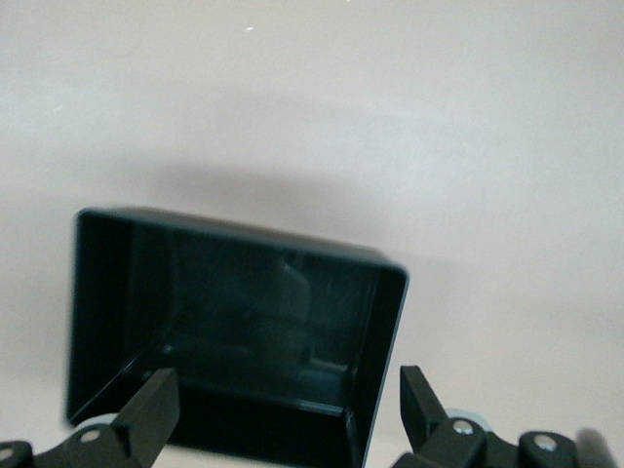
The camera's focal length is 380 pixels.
Is the gripper going to be short of the box at [380, 366] even after moving 11 centimetres in the direction it points? (Y/N)
Answer 'skip' if you can't see it.
Y

